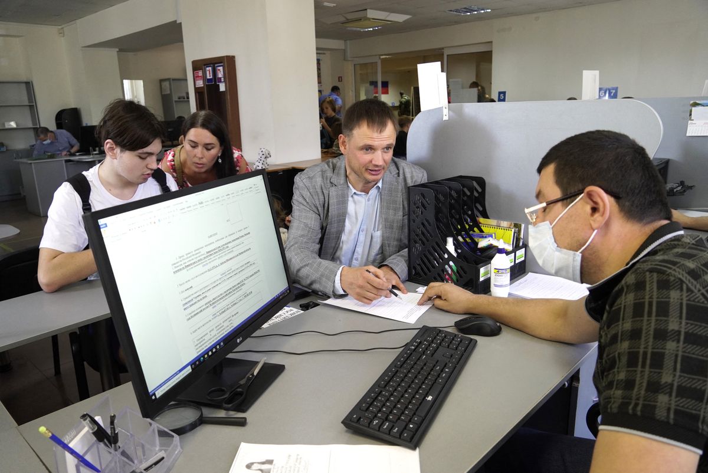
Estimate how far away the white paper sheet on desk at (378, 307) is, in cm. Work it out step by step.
Endpoints: (322, 303), (430, 303)
Physical span ≈ 33.8 cm
Span in pixels = 430 − 322 = 108 px
Focal length ≈ 470 px
Depth = focal length × physical span / span in pixels = 470 × 33.8 / 108 = 147.1 cm
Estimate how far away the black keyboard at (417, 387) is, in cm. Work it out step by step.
Endpoints: (440, 328), (376, 439)
Physical span ≈ 27.2 cm
Span in pixels = √((440 − 376)² + (439 − 328)²) = 128 px
Depth = focal length × physical span / span in pixels = 470 × 27.2 / 128 = 99.9 cm
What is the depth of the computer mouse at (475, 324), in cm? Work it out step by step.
Endpoints: (454, 323), (501, 328)
Physical span ≈ 13.0 cm
Span in pixels = √((501 − 454)² + (328 − 323)²) = 47 px
Depth = focal length × physical span / span in pixels = 470 × 13.0 / 47 = 130.0 cm
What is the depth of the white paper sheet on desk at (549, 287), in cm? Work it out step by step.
Endpoints: (510, 286), (587, 289)
Physical span ≈ 26.0 cm
Span in pixels = √((587 − 510)² + (289 − 286)²) = 77 px
Depth = focal length × physical span / span in pixels = 470 × 26.0 / 77 = 158.7 cm
